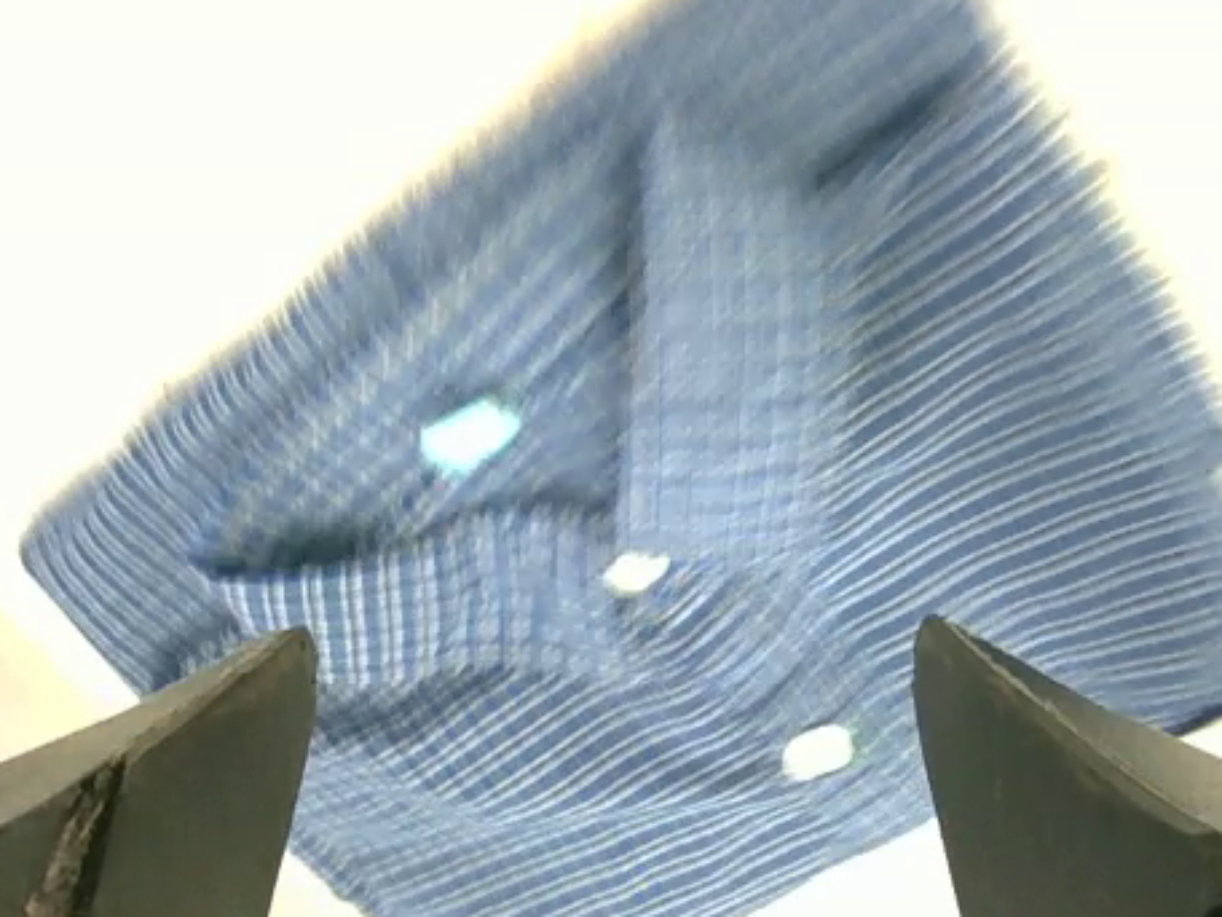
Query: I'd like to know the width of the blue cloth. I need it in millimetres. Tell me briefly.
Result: Around 341mm, I'd say.
